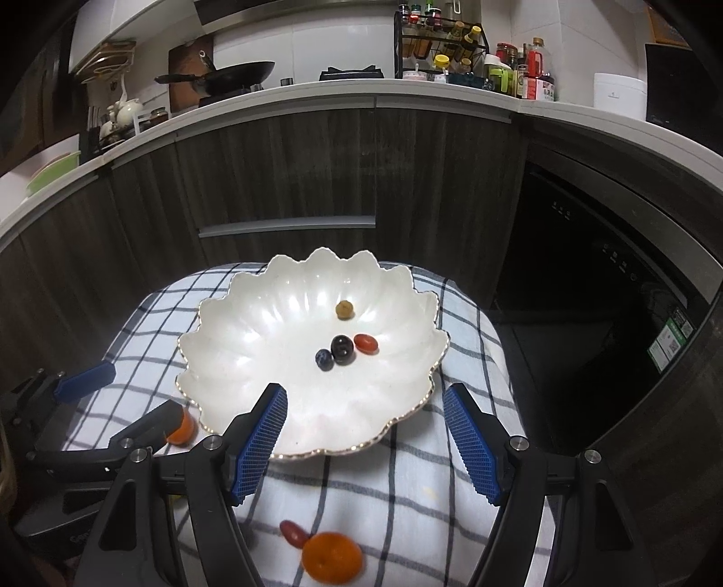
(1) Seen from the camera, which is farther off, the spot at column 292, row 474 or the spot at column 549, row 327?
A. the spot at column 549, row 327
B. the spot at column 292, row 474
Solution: A
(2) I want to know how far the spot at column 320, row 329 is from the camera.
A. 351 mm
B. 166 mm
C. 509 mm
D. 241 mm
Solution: A
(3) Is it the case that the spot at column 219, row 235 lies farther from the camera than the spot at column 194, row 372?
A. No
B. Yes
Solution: B
